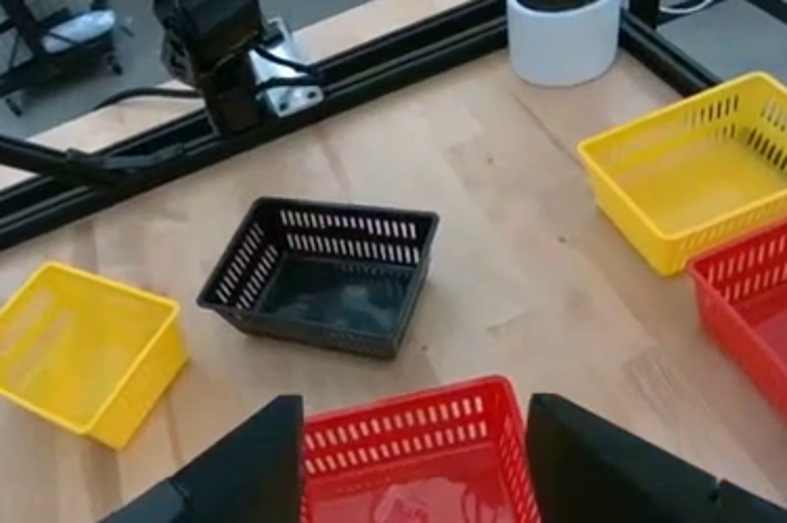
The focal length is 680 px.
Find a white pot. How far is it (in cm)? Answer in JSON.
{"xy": [564, 40], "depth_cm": 58.6}
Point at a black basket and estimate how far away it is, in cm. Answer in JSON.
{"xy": [317, 279], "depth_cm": 54.7}
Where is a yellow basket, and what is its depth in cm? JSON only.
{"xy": [731, 157], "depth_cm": 51.2}
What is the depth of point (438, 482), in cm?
41.9
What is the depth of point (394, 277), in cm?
52.8
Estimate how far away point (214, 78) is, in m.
0.623
